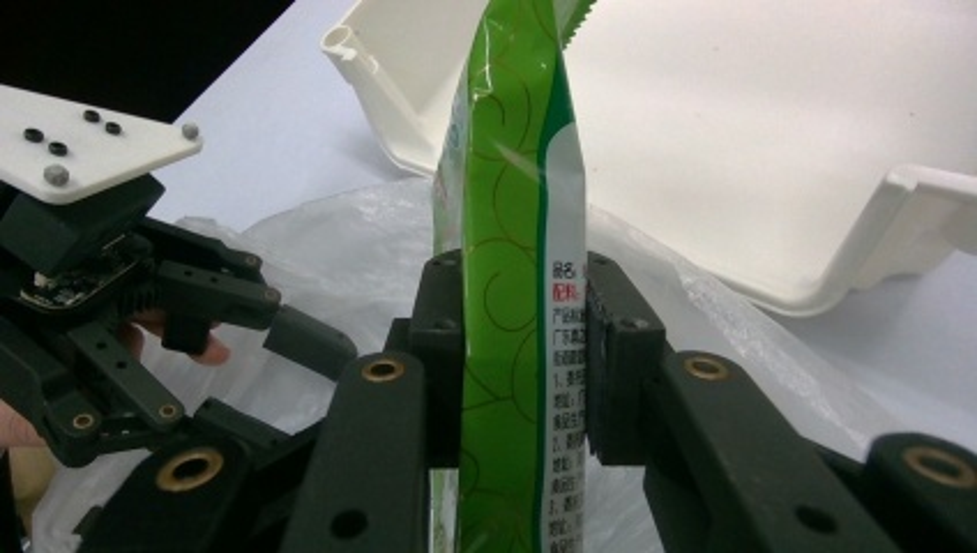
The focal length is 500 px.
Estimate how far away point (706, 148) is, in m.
0.245
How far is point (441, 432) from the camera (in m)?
0.080
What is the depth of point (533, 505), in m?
0.081
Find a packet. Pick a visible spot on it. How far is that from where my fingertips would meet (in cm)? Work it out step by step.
Where the fingertips would meet: at (527, 305), depth: about 11.2 cm
Packet: at (510, 199), depth: about 7.7 cm
Ahead = object depth - fingertip depth = 7.7 - 11.2 = -3.5 cm
Right of the fingertips: about -0.5 cm
Down from the fingertips: about -1.8 cm
Distance = sqrt(ahead^2 + right^2 + down^2) = sqrt((-3.5)^2 + (-0.5)^2 + (-1.8)^2) = 4.0 cm
